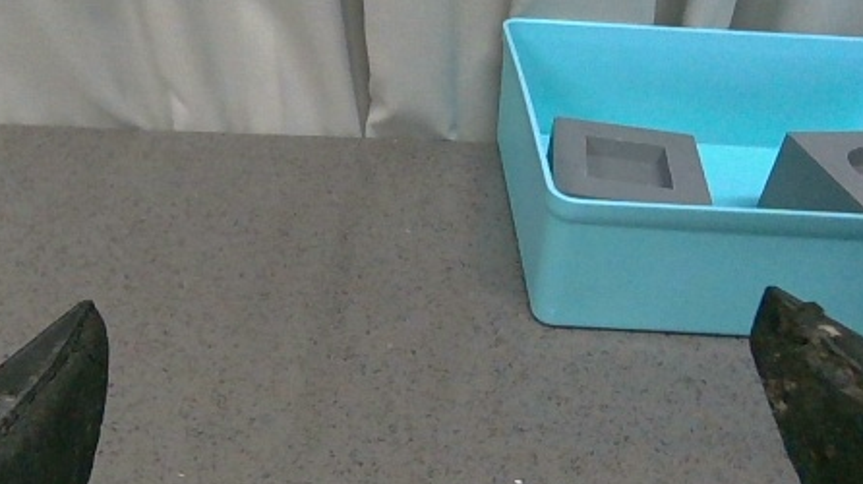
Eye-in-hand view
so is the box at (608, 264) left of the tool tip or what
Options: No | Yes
No
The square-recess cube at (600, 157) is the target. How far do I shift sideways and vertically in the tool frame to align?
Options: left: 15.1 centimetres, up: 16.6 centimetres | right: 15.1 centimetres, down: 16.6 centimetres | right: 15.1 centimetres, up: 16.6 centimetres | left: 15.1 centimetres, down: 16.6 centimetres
right: 15.1 centimetres, down: 16.6 centimetres
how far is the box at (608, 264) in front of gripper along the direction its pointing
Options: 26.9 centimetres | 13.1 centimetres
26.9 centimetres
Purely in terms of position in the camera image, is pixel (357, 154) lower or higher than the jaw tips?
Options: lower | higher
higher
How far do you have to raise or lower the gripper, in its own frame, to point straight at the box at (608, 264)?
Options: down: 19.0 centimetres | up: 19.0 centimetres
down: 19.0 centimetres
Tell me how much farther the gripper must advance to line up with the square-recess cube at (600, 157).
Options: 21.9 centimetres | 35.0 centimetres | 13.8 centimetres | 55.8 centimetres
35.0 centimetres
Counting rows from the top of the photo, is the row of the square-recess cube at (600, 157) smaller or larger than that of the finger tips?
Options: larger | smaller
smaller
